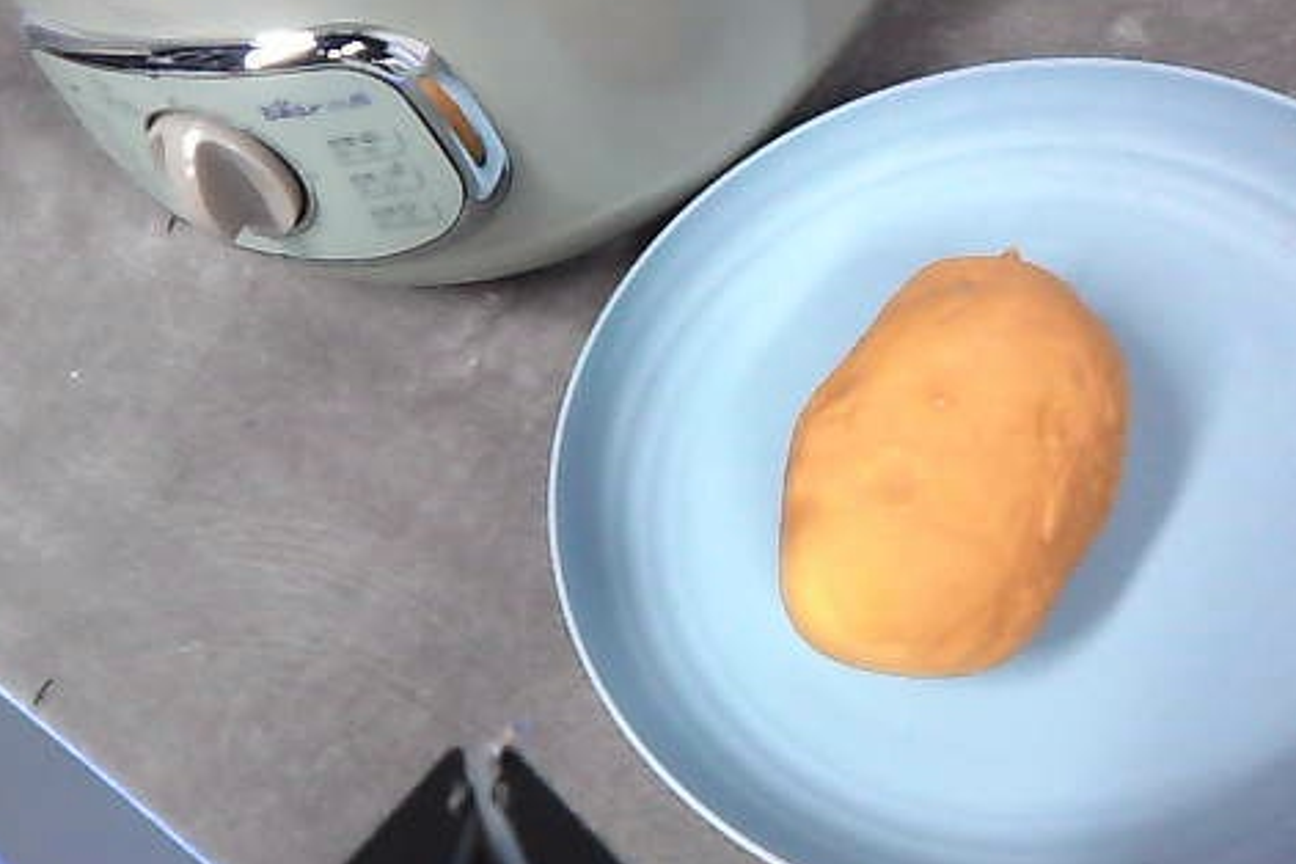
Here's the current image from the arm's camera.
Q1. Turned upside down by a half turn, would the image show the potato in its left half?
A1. Yes.

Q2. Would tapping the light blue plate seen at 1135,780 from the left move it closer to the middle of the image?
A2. No.

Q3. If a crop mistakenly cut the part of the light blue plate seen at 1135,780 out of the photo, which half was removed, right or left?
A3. Right.

